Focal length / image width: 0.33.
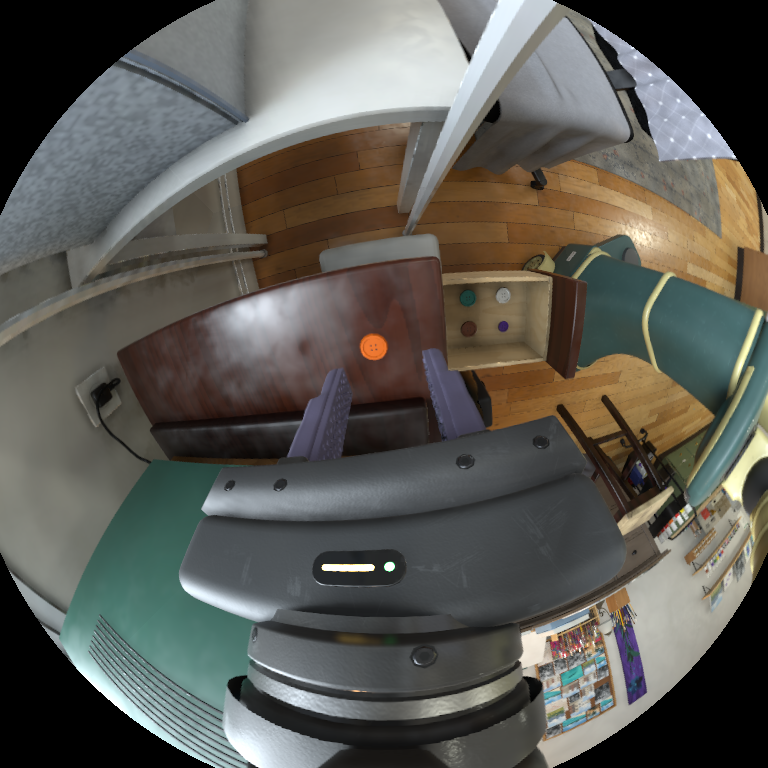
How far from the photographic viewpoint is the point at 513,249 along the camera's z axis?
0.800 meters

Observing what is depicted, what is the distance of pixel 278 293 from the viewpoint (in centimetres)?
19.4

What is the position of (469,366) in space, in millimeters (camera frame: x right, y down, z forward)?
(110, -23, 313)

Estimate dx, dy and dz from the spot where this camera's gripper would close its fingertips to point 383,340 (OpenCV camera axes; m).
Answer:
(-0.002, -0.030, 0.058)

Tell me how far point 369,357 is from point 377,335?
2.1cm

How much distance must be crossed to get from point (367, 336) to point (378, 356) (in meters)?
0.020

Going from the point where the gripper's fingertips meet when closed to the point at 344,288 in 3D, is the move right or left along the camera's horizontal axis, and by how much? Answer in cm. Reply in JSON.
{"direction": "left", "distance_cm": 3.3}

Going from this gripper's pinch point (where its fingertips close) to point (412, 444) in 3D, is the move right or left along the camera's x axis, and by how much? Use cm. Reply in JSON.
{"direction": "right", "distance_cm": 2.7}

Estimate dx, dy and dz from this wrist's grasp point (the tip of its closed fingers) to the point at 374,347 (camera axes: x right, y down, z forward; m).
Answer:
(-0.009, -0.025, 0.062)

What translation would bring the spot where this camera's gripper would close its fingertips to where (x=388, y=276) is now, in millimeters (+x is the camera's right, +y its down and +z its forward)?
(2, -78, 35)

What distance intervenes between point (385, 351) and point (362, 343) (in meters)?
0.021

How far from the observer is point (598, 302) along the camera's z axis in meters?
0.521

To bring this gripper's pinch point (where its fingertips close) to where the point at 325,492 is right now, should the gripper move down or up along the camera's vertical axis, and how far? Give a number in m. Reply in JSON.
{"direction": "down", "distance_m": 0.034}

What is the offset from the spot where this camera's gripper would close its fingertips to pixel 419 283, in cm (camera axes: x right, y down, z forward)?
(2.7, -7.4, 3.7)

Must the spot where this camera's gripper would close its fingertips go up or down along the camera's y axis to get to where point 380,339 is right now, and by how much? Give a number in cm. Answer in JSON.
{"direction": "up", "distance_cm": 3.1}

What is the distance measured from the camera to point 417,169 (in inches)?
12.03

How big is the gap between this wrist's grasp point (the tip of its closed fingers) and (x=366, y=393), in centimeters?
9.2

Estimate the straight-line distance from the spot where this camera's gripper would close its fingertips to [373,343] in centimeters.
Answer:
6.7

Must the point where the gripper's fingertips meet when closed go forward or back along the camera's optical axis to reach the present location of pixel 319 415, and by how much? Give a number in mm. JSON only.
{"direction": "back", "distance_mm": 41}

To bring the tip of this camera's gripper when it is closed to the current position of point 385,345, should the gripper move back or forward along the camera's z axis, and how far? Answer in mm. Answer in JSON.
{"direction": "forward", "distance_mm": 60}
